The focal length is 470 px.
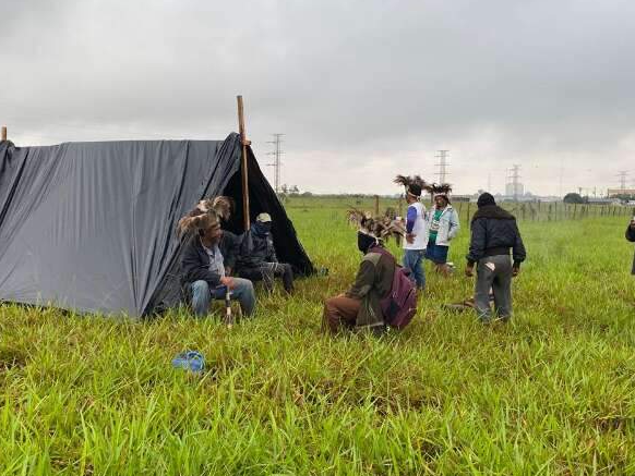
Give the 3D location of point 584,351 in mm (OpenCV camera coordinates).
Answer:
(2190, 932, 3823)

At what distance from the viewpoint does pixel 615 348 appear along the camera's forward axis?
3.98m

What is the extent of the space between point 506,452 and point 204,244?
3374 mm

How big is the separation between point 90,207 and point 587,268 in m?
8.30

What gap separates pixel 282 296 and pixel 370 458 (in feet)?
11.5

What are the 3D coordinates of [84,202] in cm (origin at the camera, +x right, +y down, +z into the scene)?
(-267, -41, 539)

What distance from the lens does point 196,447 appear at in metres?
2.18

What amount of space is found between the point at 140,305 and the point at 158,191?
4.64 feet

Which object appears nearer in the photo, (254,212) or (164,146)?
(164,146)

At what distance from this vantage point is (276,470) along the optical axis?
216cm

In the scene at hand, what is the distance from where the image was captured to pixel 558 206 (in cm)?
2788

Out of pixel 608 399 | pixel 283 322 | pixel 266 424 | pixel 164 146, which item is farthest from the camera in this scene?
pixel 164 146

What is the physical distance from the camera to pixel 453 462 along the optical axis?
2276 mm

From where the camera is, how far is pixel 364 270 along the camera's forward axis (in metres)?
3.96

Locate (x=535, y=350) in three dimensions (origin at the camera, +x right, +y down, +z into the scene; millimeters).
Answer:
(1855, 958, 3972)

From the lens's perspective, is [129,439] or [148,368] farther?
[148,368]

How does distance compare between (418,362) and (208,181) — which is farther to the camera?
(208,181)

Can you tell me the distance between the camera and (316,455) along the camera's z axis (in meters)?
2.32

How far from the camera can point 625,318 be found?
509cm

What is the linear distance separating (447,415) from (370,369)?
0.86m

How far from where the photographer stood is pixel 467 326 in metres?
4.65

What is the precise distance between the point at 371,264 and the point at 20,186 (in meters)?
4.70

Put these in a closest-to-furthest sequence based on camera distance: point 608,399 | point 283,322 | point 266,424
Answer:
point 266,424
point 608,399
point 283,322
